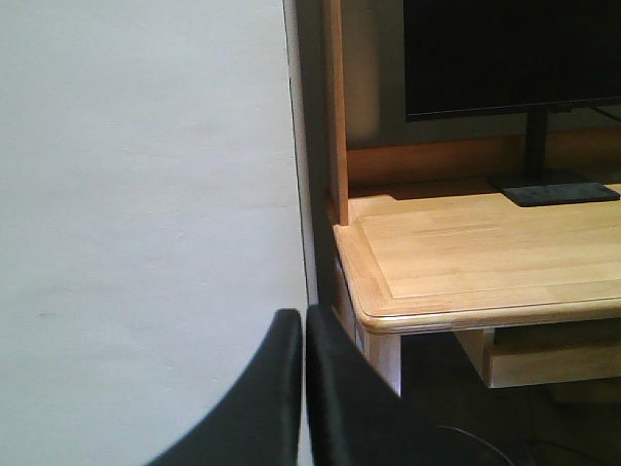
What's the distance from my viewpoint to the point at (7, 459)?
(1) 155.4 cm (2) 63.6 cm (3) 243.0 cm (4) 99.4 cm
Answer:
4
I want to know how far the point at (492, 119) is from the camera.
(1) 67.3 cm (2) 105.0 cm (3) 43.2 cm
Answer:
2
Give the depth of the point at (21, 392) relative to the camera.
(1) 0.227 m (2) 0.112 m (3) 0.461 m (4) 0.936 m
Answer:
4
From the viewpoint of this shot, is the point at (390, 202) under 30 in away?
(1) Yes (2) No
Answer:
2
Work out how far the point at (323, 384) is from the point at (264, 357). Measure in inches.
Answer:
0.5 in
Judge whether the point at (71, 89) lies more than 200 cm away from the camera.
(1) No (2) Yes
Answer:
1
